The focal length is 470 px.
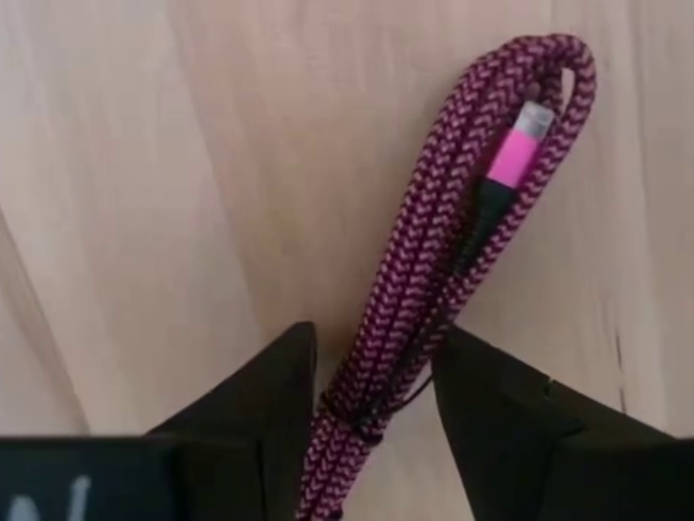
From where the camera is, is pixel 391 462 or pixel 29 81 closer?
pixel 29 81

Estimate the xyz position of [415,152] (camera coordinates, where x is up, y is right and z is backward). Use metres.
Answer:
(0.023, 0.015, -0.100)

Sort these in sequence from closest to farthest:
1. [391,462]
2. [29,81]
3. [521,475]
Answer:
[521,475]
[29,81]
[391,462]

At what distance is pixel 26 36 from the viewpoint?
0.088m

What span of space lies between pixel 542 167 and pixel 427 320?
0.120ft

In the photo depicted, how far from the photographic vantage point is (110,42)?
90 mm

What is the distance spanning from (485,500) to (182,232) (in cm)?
7.7

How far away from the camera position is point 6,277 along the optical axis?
0.097 metres

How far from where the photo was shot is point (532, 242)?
0.352ft

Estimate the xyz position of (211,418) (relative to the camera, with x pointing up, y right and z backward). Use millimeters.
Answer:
(-22, -18, -63)

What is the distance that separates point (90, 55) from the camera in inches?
3.55

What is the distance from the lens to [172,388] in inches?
4.16

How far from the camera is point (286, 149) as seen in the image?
98 mm

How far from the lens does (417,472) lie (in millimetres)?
117

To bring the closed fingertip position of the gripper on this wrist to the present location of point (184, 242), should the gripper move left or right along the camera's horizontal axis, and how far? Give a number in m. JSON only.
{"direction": "left", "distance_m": 0.041}

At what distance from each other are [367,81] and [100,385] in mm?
89

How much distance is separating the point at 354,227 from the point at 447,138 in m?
0.027

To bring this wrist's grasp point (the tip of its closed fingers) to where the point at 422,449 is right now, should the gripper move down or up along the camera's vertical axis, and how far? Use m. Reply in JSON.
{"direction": "down", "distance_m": 0.027}

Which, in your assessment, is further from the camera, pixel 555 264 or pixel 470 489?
pixel 555 264

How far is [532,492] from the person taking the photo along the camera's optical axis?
62mm

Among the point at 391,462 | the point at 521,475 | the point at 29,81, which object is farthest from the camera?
the point at 391,462

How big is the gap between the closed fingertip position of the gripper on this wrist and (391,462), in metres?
0.031

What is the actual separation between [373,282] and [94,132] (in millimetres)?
66

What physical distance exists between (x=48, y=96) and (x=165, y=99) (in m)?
0.023

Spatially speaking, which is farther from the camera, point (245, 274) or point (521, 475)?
point (245, 274)

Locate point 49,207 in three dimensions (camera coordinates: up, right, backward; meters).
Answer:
(0.011, -0.062, -0.095)

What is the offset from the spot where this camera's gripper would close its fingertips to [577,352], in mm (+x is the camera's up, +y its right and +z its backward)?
(-2, 49, -5)
